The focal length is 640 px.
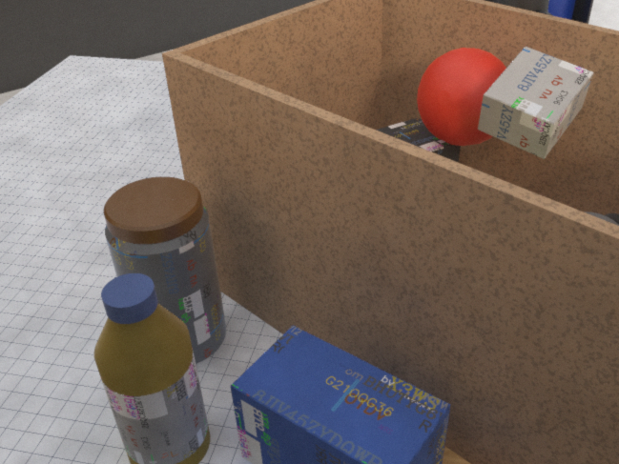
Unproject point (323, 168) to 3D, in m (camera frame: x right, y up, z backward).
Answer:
(0.009, 0.041, -0.409)

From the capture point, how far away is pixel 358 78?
2.126 ft

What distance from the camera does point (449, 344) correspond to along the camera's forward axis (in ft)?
1.313

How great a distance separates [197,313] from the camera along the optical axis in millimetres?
494

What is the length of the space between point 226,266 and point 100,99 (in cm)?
49.4

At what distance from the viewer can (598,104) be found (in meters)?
0.521

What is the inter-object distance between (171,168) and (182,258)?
0.343 meters

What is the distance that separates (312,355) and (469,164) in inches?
12.17

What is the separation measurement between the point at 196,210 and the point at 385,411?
190mm

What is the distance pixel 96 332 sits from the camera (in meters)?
0.561

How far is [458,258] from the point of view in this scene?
0.361 metres

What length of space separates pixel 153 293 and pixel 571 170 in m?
0.385

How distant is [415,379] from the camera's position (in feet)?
1.455

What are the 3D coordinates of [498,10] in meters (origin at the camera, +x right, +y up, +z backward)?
(0.162, 0.190, -0.546)

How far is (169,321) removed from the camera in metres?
0.396

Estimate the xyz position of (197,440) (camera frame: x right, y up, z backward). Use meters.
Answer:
(-0.076, -0.142, -0.442)

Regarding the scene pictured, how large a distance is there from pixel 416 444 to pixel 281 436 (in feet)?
0.281

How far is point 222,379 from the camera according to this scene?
1.683 feet
